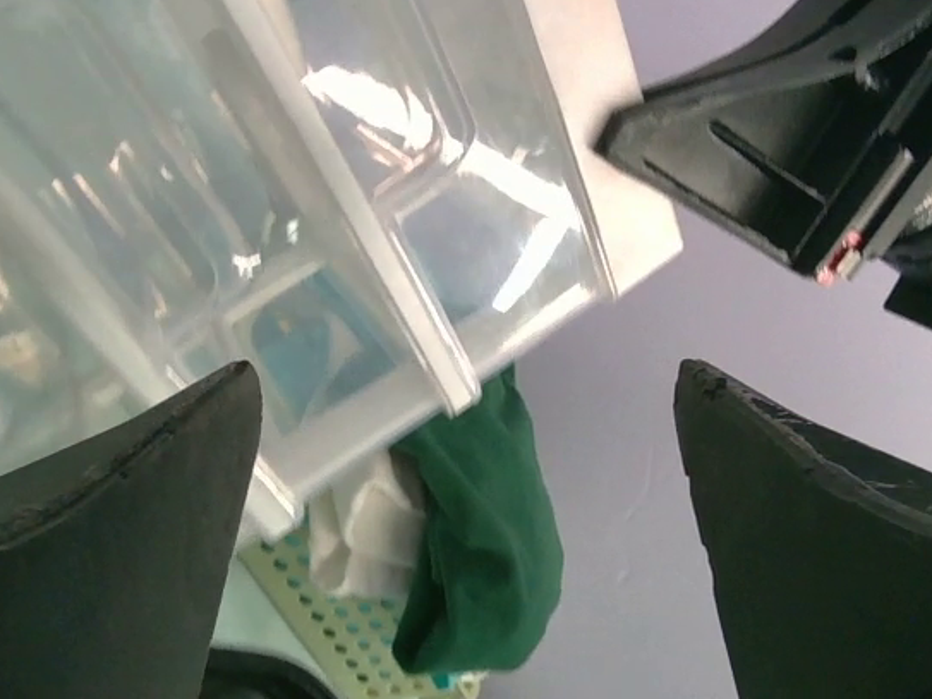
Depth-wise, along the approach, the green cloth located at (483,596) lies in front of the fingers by 2.9 centimeters.
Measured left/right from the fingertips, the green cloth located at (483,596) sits 0.6 centimeters right.
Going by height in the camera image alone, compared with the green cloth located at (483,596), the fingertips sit higher.
